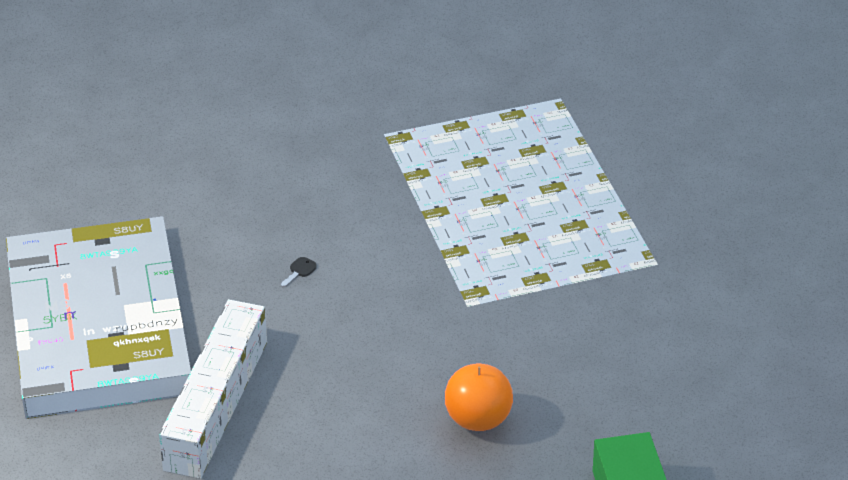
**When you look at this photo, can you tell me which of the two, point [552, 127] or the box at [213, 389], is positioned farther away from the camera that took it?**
point [552, 127]

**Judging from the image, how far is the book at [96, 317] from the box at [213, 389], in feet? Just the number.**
0.6

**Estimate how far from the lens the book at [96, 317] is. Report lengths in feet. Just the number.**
7.8

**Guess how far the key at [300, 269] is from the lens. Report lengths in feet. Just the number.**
8.1

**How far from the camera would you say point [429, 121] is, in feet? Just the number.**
8.7

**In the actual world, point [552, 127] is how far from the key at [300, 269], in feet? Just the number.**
1.2

